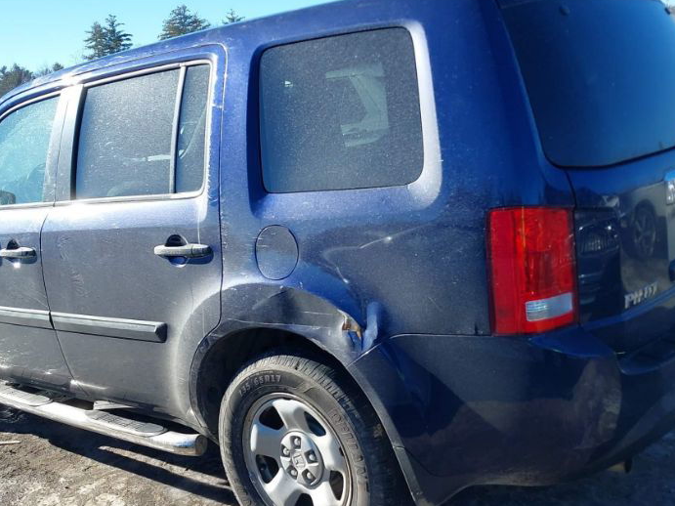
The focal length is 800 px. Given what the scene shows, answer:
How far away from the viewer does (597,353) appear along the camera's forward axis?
2.37 metres

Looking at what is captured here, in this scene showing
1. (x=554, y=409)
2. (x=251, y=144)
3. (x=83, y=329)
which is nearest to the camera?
(x=554, y=409)

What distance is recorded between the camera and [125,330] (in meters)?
3.38

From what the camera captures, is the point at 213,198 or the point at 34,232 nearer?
the point at 213,198

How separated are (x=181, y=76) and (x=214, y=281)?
870 millimetres

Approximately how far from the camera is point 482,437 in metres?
2.48

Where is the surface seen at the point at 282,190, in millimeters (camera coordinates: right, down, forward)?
(-194, -219, 2842)

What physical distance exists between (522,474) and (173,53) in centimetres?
210

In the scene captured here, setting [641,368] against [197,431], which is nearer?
[641,368]

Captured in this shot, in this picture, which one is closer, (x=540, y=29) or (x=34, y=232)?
(x=540, y=29)

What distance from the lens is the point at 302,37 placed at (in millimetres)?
2856

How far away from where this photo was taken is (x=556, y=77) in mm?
2472

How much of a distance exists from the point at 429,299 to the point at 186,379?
1.21 metres

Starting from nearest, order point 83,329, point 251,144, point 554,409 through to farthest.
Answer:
point 554,409, point 251,144, point 83,329

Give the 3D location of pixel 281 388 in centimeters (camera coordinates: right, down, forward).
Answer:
(-20, 48, 286)

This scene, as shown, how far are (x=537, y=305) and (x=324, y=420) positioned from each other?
873mm

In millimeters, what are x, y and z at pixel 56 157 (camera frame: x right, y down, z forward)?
(-1303, -440, 3715)

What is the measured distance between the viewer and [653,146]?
2710 mm

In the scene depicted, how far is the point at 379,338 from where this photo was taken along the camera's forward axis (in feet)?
8.35

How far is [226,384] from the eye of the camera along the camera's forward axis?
10.5ft

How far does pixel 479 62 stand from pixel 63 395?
2710 mm

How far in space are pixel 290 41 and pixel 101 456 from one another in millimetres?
2540

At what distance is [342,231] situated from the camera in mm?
2624
